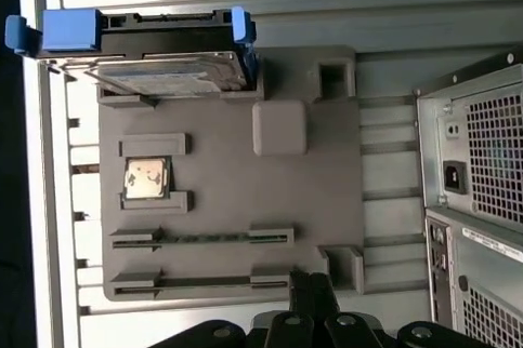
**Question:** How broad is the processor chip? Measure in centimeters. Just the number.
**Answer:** 3.4

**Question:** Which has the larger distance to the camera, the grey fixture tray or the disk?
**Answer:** grey fixture tray

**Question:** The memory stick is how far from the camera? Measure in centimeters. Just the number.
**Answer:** 34.5

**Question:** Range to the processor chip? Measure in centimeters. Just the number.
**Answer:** 34.7

